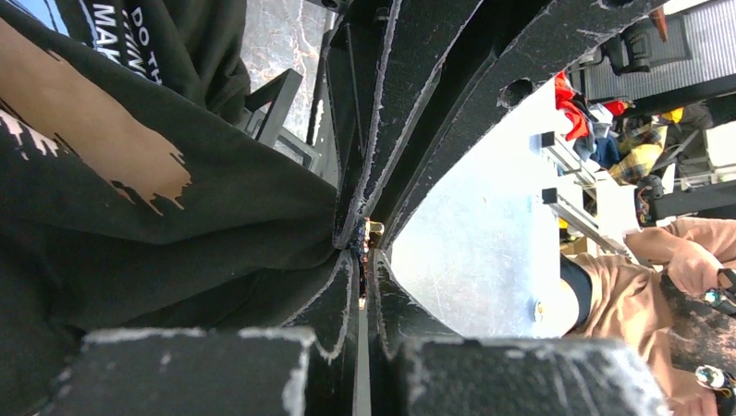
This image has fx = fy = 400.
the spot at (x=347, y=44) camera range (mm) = 148
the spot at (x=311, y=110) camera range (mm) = 359
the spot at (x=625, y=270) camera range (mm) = 1004
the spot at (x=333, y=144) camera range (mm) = 372
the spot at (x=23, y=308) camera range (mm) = 194
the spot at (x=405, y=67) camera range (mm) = 104
